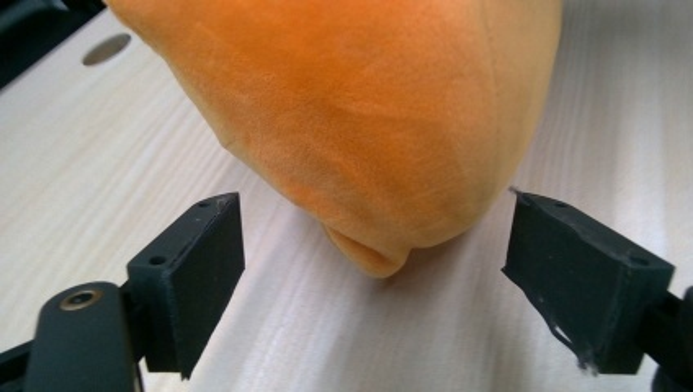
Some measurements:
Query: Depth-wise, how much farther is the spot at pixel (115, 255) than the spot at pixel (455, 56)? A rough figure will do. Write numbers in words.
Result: eleven centimetres
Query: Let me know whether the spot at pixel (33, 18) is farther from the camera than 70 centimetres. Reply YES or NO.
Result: YES
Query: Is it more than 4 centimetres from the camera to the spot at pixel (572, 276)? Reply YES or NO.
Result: YES
